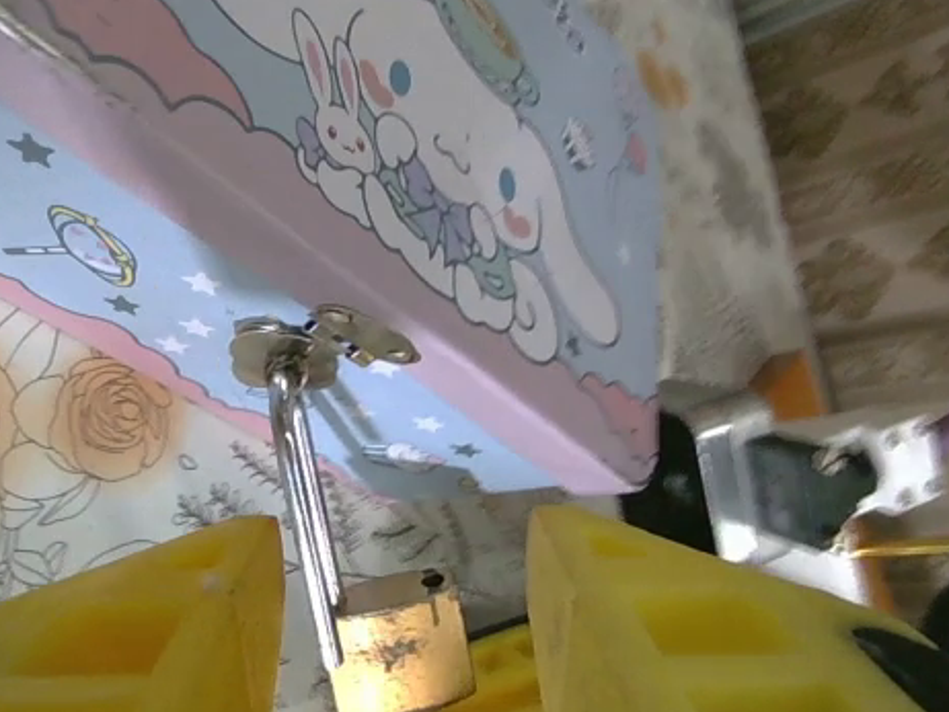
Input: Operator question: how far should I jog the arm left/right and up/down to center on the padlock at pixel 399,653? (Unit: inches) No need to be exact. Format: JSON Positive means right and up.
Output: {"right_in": 0, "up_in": -3}
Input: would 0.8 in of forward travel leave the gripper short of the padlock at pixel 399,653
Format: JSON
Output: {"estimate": true}
